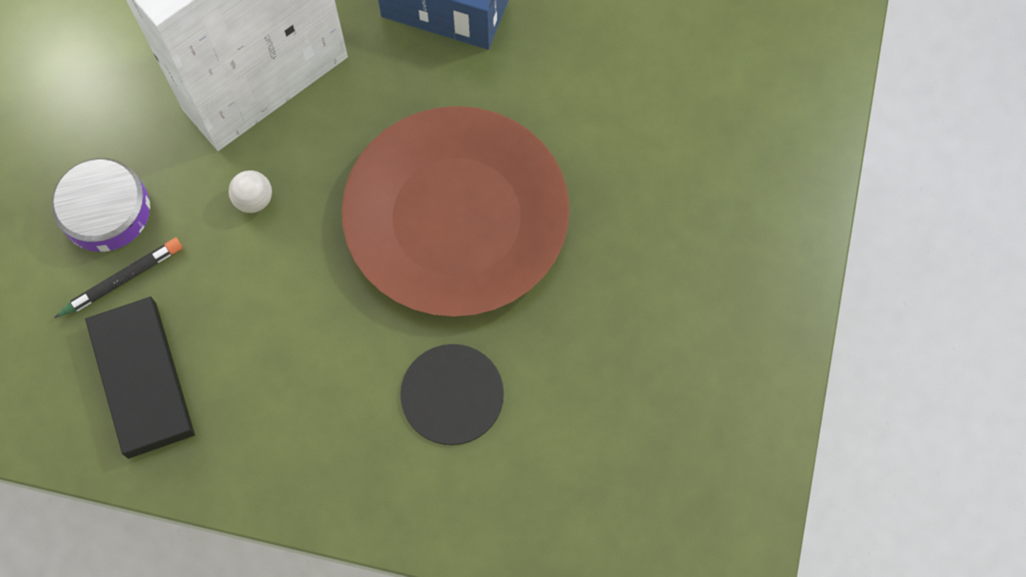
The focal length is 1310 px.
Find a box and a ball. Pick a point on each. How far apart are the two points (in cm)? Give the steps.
Box: pixel (139, 378), depth ≈ 117.1 cm
Ball: pixel (250, 191), depth ≈ 121.4 cm
Difference in the image plane ≈ 19.3 cm
Depth difference = 121.4 - 117.1 = 4.3 cm
Total distance = √(difference in the image plane² + depth difference²) = √(19.3² + 4.3²) = 19.8 cm
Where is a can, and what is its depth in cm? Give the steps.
Pixel: (100, 204)
Edge pixels: (72, 167), (129, 242)
Size in the image = √((129 - 72)² + (242 - 167)²) = 94 px
Real size ≈ 8.9 cm
Depth = focal length · real size / size in the image = 1310 · 8.9 / 94 = 124.0 cm
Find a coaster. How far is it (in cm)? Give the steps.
Pixel: (451, 394)
Edge pixels: (415, 430), (488, 358)
Size in the image = √((488 - 415)² + (430 - 358)²) = 103 px
Real size ≈ 9.3 cm
Depth = focal length · real size / size in the image = 1310 · 9.3 / 103 = 118.3 cm
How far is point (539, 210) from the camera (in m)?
1.237
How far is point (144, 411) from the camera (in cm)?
116.1
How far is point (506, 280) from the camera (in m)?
1.211
